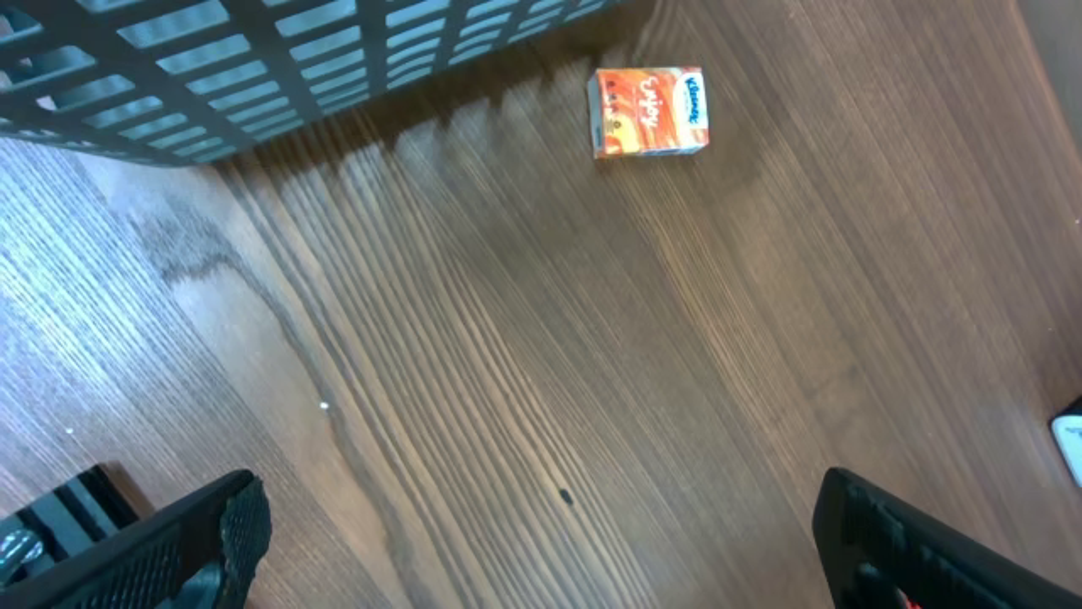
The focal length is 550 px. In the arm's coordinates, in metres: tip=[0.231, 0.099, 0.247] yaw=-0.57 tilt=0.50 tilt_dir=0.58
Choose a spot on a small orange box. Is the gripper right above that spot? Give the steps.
Small orange box: pixel (648, 102)
Spot straight below the gripper: (449, 358)
Error right in the image ~ 0.120 m
Error up in the image ~ 0.163 m
Image right, in the arm's axes = (cos(yaw), sin(yaw)) = (cos(-0.57), sin(-0.57)) = (0.842, -0.540)
Image up, in the arm's axes = (-sin(yaw), cos(yaw)) = (0.540, 0.842)
Move = error right * image right + error up * image up = 0.120 * (0.842, -0.540) + 0.163 * (0.540, 0.842) = (0.189, 0.072) m
New position = tip + move = (0.231, 0.099) + (0.189, 0.072) = (0.420, 0.171) m
Distance to move = sqrt(0.189**2 + 0.072**2) = 0.202 m
Lined up (within 0.02 m)? 0.202 >= 0.02, so no
